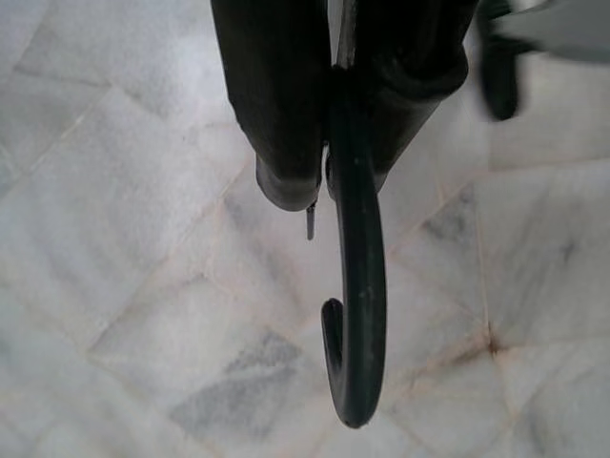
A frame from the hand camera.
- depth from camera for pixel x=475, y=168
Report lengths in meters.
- about 0.634 m
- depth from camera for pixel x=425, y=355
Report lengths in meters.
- about 0.665 m
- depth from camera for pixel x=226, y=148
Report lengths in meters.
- about 0.633 m
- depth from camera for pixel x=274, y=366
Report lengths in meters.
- about 0.661 m
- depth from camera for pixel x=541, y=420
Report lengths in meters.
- about 0.688 m
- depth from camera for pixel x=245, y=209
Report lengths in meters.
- about 0.641 m
